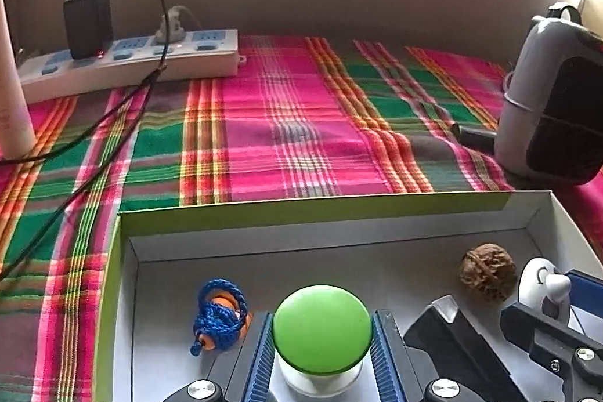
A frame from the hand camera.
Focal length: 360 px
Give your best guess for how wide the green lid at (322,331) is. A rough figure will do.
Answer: ~31 millimeters
